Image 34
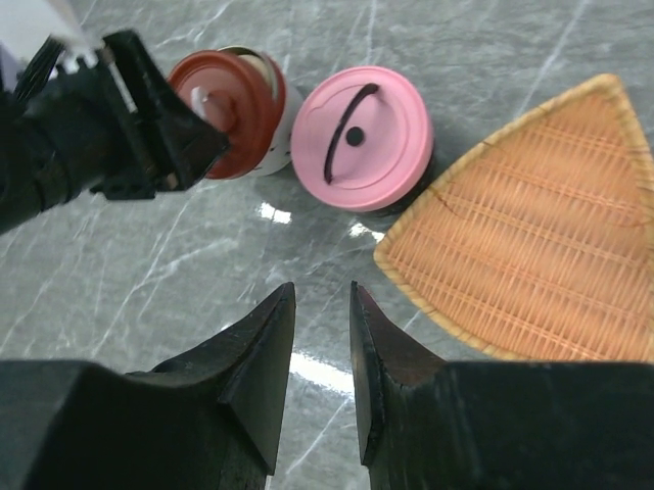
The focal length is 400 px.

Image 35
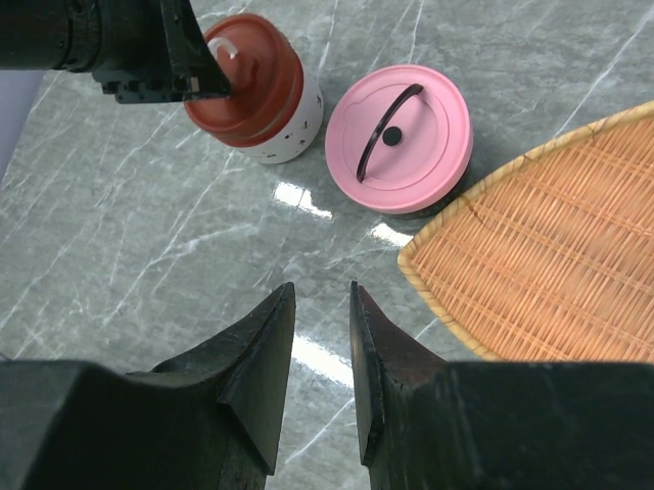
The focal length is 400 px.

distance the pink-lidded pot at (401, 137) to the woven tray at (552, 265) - 16.8 cm.
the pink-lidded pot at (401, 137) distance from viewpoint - 32.5 cm.
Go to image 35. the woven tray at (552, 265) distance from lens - 33.8 cm.
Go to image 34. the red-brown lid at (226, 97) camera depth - 35.5 cm.
